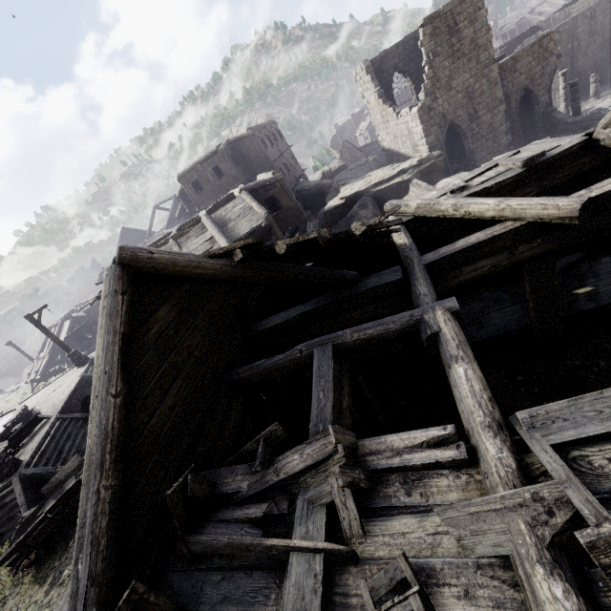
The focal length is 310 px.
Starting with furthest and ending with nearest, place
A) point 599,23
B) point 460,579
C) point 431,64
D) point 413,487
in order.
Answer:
point 599,23, point 431,64, point 413,487, point 460,579

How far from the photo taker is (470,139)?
68.0 ft

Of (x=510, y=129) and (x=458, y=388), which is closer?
(x=458, y=388)

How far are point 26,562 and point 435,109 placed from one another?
29440mm

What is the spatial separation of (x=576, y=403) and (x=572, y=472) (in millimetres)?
793

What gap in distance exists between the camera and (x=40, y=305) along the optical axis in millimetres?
77375

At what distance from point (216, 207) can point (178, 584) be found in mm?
18060

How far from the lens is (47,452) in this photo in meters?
14.2

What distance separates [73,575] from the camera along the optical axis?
11.1ft

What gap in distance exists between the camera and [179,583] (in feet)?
12.3

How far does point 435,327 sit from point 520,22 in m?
94.2

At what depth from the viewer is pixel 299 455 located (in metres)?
3.87

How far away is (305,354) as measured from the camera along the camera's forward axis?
19.0ft

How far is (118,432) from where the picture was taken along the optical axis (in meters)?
4.07

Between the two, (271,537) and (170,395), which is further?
(170,395)

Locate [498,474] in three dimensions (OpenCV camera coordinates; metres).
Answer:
(1.76, 1.53, 2.78)

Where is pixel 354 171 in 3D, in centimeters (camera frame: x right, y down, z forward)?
(415, -1132, 2578)

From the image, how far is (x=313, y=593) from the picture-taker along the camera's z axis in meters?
2.84

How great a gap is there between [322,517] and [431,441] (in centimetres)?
146

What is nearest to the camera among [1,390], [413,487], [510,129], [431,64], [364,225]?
[413,487]

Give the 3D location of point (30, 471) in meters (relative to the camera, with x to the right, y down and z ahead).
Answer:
(-11.71, 7.04, 12.98)

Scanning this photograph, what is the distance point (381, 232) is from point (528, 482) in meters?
4.92

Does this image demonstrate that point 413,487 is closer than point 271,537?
Yes
